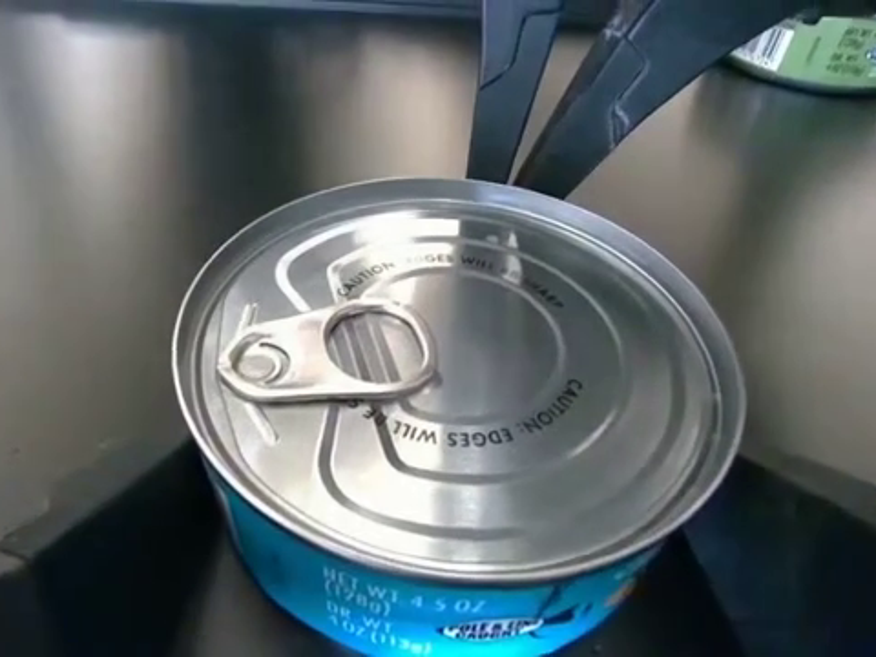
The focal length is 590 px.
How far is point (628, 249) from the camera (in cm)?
9.9
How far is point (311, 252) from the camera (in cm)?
9.9
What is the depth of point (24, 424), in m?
0.11
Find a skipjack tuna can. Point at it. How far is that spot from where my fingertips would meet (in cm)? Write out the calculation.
Where the fingertips would meet: at (445, 437), depth ≈ 11.0 cm
Skipjack tuna can: at (460, 376), depth ≈ 8.2 cm
Ahead = object depth - fingertip depth = 8.2 - 11.0 = -2.8 cm
Right of the fingertips ≈ 0.0 cm
Down from the fingertips ≈ -1.3 cm
Distance = √(ahead² + right² + down²) = √((-2.8)² + 0.0² + (-1.3)²) = 3.1 cm
